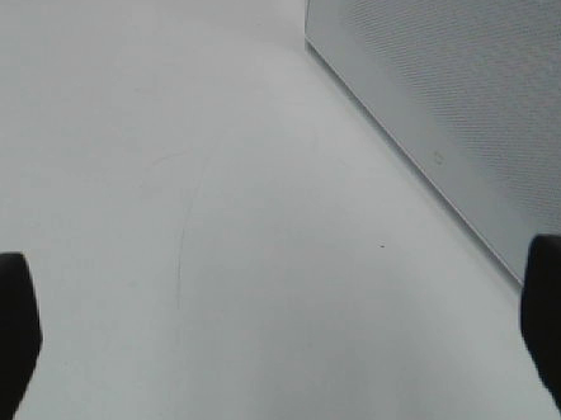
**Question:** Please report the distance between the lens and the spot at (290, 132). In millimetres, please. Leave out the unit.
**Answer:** 478

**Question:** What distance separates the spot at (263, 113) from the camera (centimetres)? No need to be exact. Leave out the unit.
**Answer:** 49

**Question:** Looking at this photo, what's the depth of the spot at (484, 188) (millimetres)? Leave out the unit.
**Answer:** 396

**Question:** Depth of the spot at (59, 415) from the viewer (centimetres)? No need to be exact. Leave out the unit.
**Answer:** 35

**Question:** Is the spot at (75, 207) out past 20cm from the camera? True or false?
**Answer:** True

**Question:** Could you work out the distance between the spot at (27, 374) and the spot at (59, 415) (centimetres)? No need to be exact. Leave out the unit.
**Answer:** 25

